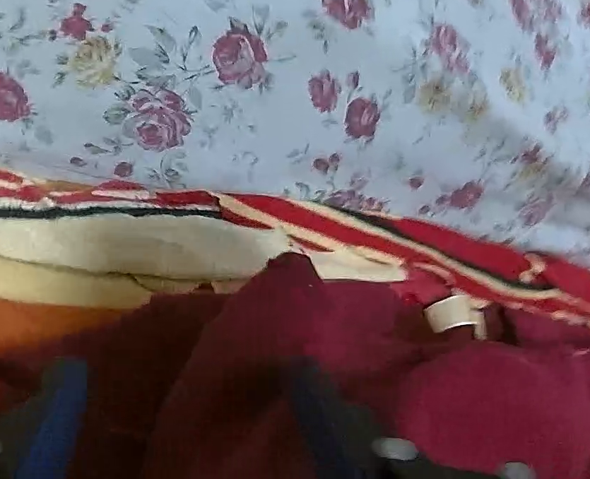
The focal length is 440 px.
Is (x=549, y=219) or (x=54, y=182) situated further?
(x=549, y=219)

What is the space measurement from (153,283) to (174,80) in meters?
0.09

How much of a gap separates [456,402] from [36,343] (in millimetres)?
151

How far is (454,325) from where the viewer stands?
212mm

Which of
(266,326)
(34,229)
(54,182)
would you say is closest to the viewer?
(266,326)

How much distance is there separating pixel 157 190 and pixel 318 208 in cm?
8.5

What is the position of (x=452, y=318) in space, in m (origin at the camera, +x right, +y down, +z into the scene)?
(0.083, 0.039, 0.213)

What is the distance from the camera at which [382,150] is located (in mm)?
226

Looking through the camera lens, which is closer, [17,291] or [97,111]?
[17,291]

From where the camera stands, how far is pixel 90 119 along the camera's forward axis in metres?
0.18

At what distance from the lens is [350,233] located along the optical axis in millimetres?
234

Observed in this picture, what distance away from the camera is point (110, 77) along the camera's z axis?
0.17 metres

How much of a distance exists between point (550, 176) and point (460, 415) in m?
0.20

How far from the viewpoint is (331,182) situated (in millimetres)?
233

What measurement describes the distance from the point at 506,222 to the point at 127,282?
0.25 m

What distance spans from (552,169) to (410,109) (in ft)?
0.40

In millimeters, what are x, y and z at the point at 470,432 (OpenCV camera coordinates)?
(63, 63, 130)

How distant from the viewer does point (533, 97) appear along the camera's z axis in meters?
0.24

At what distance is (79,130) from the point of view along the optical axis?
180mm

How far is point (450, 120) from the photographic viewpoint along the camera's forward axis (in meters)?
0.22

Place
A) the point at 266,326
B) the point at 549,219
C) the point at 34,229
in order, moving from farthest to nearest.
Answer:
the point at 549,219 → the point at 34,229 → the point at 266,326

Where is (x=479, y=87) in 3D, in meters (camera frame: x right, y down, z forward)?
(0.107, -0.083, 0.218)
